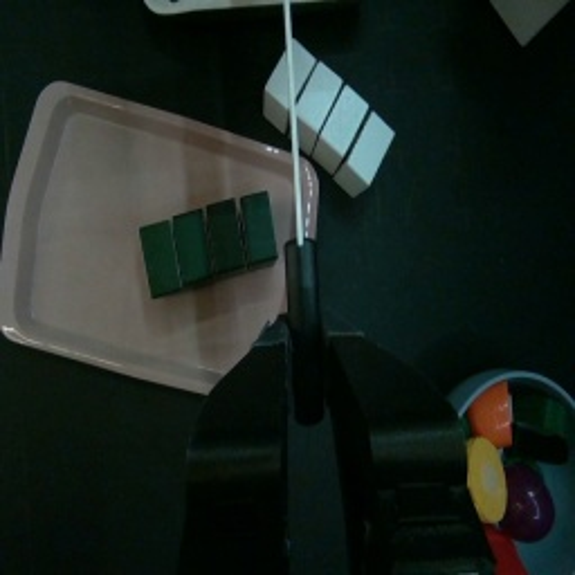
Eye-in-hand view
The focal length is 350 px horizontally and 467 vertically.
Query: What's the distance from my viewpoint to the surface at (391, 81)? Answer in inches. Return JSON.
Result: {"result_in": 11.5}
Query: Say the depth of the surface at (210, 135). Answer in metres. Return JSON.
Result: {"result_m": 0.264}
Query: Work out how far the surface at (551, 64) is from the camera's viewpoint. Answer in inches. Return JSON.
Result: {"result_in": 12.3}
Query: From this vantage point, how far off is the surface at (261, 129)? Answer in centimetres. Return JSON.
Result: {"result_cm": 27.6}
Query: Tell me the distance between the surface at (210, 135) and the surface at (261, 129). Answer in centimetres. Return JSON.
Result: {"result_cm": 4.1}
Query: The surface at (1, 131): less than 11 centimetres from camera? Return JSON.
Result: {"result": false}
